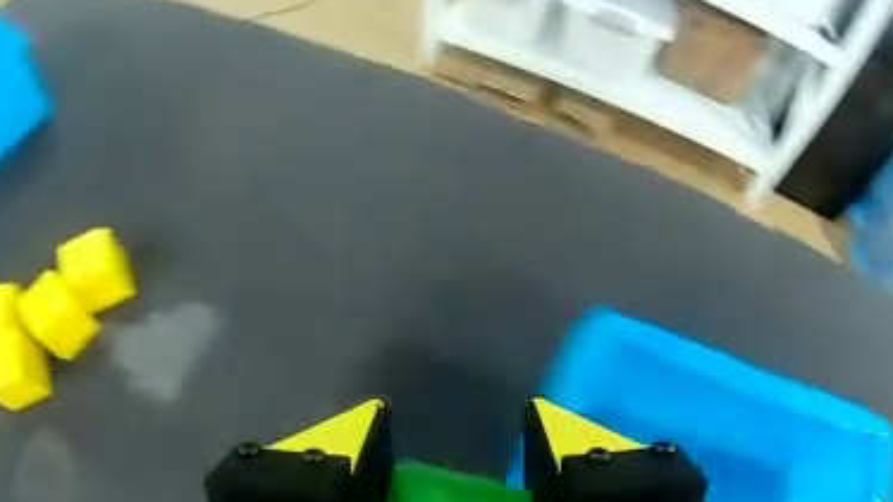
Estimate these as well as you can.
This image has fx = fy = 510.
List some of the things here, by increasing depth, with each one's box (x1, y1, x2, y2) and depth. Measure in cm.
1. yellow cube: [17, 270, 100, 361]; 18.7 cm
2. yellow cube: [57, 227, 136, 313]; 20.8 cm
3. cardboard box: [657, 0, 774, 103]; 123.4 cm
4. cardboard box: [549, 88, 616, 139]; 143.9 cm
5. cardboard box: [432, 48, 549, 108]; 150.7 cm

